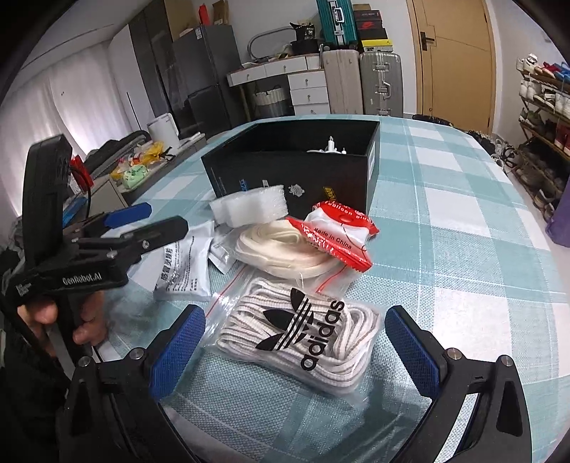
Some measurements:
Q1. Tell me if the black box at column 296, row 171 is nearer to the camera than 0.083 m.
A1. Nope

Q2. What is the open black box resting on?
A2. A table with a striped cloth

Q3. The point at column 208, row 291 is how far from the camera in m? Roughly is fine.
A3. Around 0.17 m

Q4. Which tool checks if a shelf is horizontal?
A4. A spirit level

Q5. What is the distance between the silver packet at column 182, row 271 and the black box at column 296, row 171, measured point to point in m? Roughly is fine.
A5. Around 0.14 m

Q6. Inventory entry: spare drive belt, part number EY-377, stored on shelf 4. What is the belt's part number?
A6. The part number is EY-377.

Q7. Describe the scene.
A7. A table with a striped cloth holds an open black box and a group of packets and other items. A person's hand holds a black device at the left. Behind the table are suitcases, a wooden door and a rack of shoes.

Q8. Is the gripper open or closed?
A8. The gripper is open.

